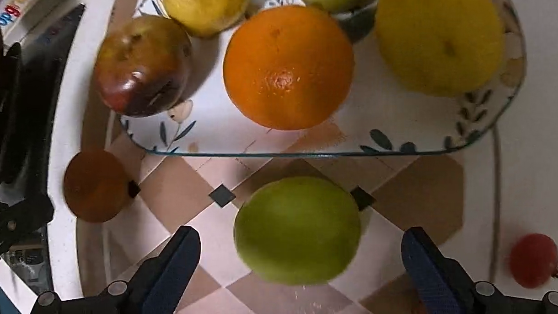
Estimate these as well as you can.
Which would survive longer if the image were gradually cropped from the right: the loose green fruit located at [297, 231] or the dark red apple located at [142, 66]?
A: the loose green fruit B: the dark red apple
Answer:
B: the dark red apple
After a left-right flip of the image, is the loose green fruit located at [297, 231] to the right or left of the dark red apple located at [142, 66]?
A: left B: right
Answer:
A: left
